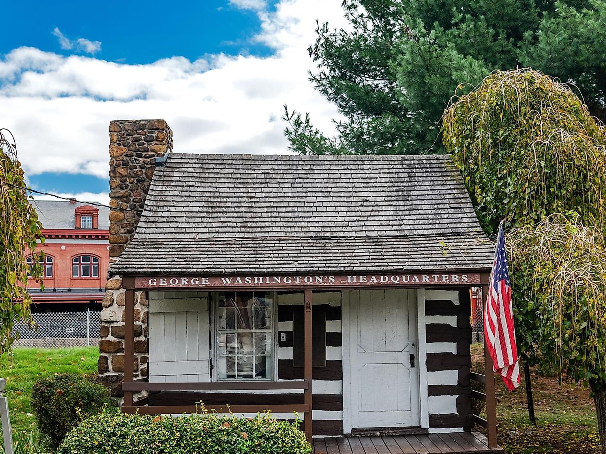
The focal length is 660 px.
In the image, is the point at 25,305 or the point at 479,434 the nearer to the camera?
the point at 25,305

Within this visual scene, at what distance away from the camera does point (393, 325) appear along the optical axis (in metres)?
10.3

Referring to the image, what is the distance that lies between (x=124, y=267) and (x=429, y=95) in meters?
9.44

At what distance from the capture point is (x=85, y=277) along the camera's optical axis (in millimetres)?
46047

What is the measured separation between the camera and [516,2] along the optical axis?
650 inches

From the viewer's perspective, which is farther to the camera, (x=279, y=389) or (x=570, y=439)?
(x=570, y=439)

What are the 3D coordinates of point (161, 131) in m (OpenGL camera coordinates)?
(-2.54, 1.72, -11.97)

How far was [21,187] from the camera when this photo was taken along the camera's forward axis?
8112 mm

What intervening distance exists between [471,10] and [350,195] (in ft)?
30.6

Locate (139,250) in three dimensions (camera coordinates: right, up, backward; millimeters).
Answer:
(-2387, -349, -9763)

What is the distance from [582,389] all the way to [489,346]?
31.7ft

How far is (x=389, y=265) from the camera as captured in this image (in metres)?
9.14

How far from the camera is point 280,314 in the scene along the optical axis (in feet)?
33.7

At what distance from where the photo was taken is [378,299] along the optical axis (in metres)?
10.3

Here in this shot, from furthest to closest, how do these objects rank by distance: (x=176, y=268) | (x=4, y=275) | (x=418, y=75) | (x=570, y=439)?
1. (x=418, y=75)
2. (x=570, y=439)
3. (x=176, y=268)
4. (x=4, y=275)

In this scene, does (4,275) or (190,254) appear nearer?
(4,275)

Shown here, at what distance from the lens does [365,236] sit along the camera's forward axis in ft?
33.4

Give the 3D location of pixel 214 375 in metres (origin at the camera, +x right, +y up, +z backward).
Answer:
(-1.36, -2.28, -10.18)

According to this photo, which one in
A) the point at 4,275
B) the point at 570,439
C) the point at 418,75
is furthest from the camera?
the point at 418,75

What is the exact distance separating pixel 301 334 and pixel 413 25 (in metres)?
11.0

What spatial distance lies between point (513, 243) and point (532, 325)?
4.03ft

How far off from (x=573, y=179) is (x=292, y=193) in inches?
175

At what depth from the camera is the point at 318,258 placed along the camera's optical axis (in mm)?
9392
